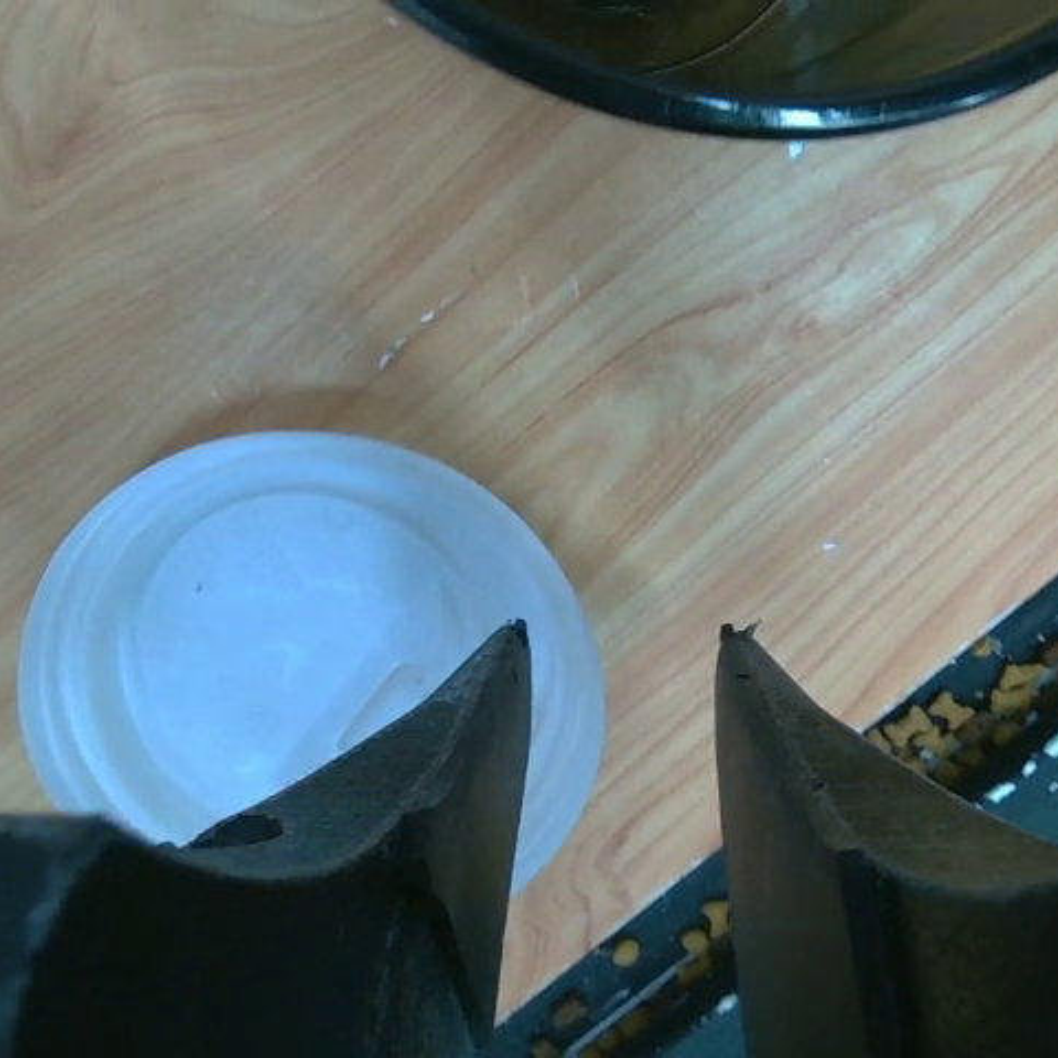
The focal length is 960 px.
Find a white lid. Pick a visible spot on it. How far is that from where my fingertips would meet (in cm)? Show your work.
Where the fingertips would meet: at (622, 650), depth ≈ 14.9 cm
White lid: at (294, 571), depth ≈ 16.5 cm
Forward = object depth - fingertip depth = 16.5 - 14.9 = 1.6 cm
Right of the fingertips ≈ -5.7 cm
Down from the fingertips ≈ -1.2 cm
Distance = √(forward² + right² + down²) = √(1.6² + (-5.7)² + (-1.2)²) = 6.0 cm
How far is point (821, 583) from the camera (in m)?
0.182
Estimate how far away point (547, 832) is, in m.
0.186
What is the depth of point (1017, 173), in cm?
16.1
